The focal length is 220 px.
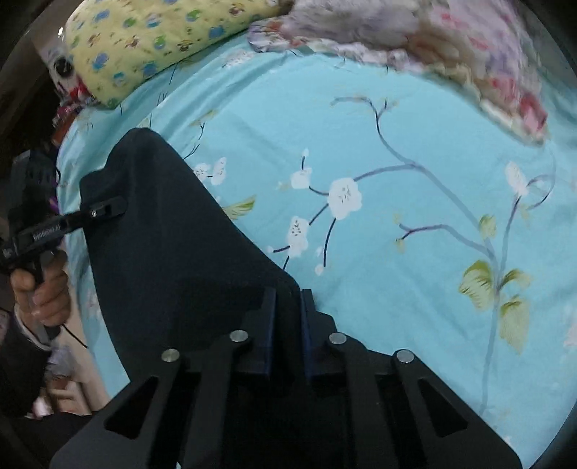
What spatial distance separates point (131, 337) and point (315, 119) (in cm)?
23.3

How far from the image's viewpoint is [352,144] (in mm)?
159

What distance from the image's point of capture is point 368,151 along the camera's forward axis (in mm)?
153

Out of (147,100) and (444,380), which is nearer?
(444,380)

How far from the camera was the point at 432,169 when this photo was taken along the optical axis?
0.134m

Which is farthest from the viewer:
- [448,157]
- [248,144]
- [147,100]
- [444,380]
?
[147,100]

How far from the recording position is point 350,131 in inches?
6.44

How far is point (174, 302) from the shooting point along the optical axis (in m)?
0.121

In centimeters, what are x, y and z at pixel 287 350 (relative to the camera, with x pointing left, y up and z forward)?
(-0.1, -5.8, 10.4)

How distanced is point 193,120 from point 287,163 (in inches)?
6.16

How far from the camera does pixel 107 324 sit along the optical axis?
0.414 feet

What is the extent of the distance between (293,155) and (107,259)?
182 millimetres

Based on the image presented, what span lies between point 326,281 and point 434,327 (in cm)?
7.3

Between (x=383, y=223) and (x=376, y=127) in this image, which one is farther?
(x=376, y=127)

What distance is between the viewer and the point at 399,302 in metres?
0.113

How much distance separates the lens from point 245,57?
0.263 m

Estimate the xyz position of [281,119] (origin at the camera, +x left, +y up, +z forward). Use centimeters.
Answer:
(0.5, 11.3, 18.9)
